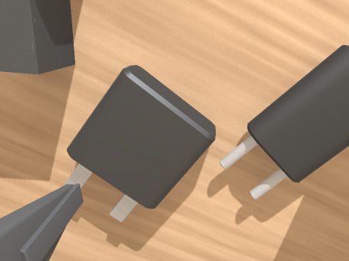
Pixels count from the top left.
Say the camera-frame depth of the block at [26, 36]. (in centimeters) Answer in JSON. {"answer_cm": 9.4}
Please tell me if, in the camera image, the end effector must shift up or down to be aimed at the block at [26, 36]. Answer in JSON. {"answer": "up"}
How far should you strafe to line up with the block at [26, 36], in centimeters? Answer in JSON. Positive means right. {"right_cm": -6.0}
